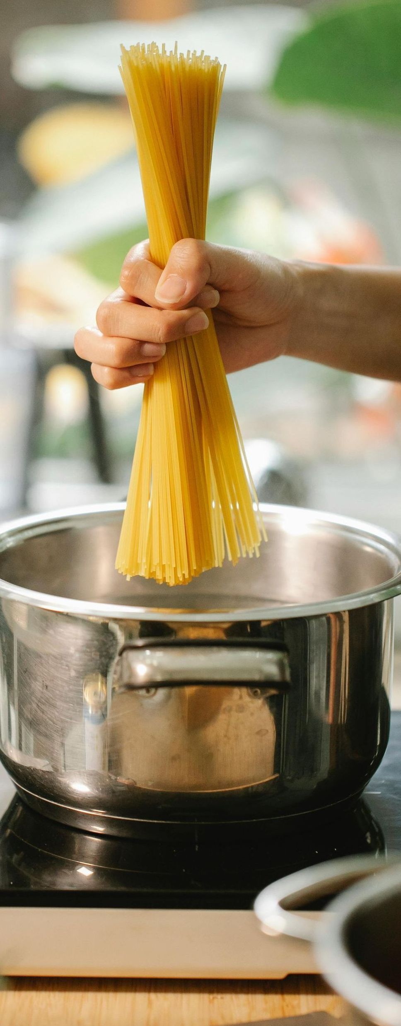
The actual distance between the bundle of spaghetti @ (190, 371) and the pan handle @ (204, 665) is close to 171 mm.
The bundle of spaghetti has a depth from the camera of 738 mm.
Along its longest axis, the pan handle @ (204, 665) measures 73 mm.
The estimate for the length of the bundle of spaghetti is 259 mm.
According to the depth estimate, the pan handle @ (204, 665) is 636 mm from the camera.
